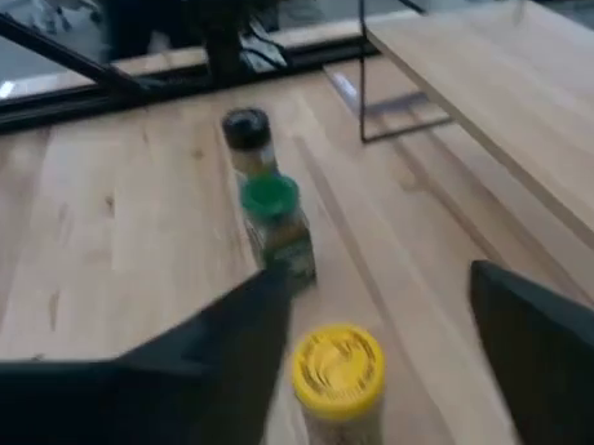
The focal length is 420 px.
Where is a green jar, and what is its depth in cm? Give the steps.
Location: (270, 192)
Endpoints: (250, 239), (308, 226)
Size in the image = √((308 - 250)² + (239 - 226)²) = 59 px
True size ≈ 4.6 cm
Depth = focal length · true size / size in the image = 420 · 4.6 / 59 = 32.7 cm
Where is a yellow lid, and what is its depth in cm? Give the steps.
Location: (338, 366)
Endpoints: (338, 324), (338, 419)
Size in the image = 419 - 324 = 95 px
True size ≈ 4.8 cm
Depth = focal length · true size / size in the image = 420 · 4.8 / 95 = 21.2 cm
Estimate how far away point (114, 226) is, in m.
0.450
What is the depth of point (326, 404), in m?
0.200
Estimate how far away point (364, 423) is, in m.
0.213
